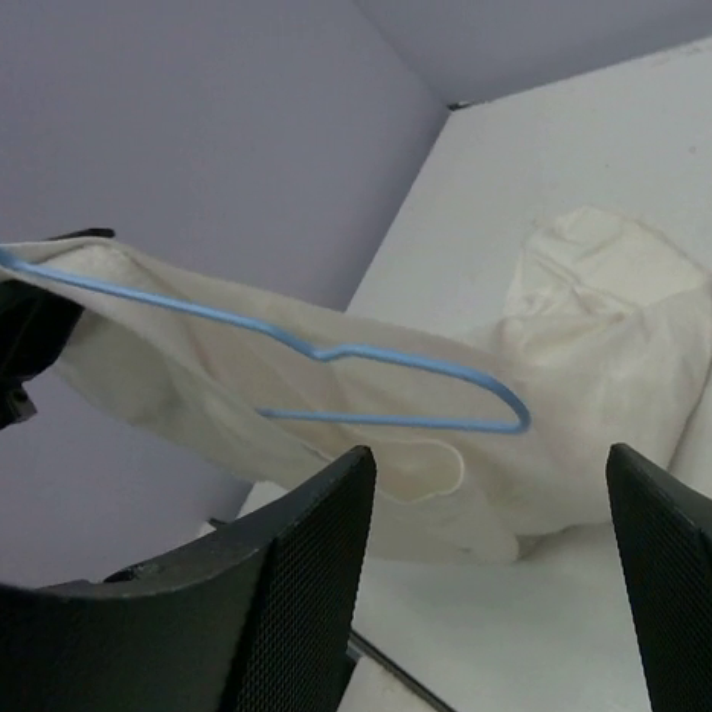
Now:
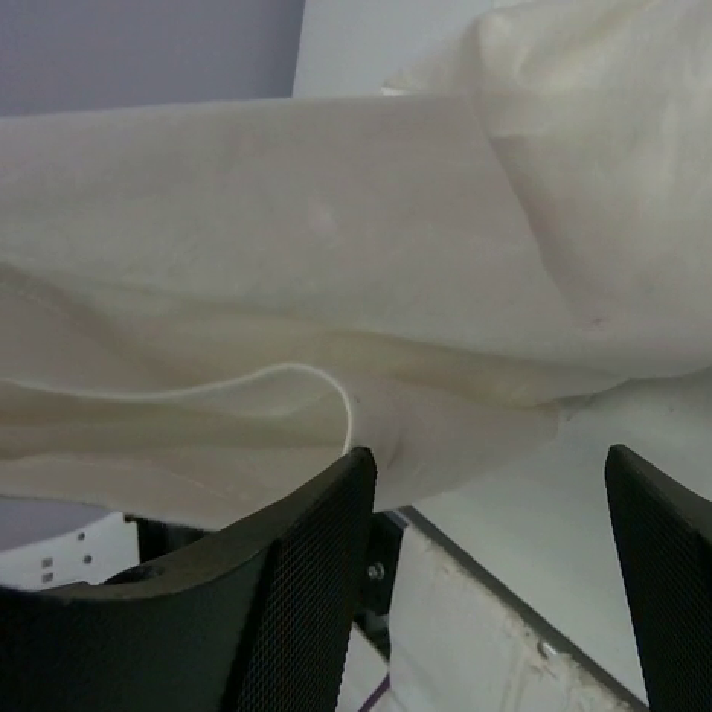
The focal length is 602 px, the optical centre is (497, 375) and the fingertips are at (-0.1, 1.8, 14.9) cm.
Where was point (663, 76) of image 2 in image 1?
[599, 367]
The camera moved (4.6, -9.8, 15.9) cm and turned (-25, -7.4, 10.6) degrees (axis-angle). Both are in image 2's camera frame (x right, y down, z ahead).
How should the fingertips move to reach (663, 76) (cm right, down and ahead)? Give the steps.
Match in image 1: (599, 367)
Lens distortion: small, but the shift is too small to rely on once the turn is undone
Depth ~ 23.2 cm
Right of the camera = (x - centre x) * depth / focal length = (663 - 497) * 23.2 / 602 = 6.4 cm
Down from the camera = (y - centre y) * depth / focal length = (76 - 375) * 23.2 / 602 = -11.5 cm
From the fingertips = (right, down, depth) - fingertips = (6.4, -11.5, 23.2) - (-0.1, 1.8, 14.9) = (6.5, -13.3, 8.3) cm
Between the fingers? no
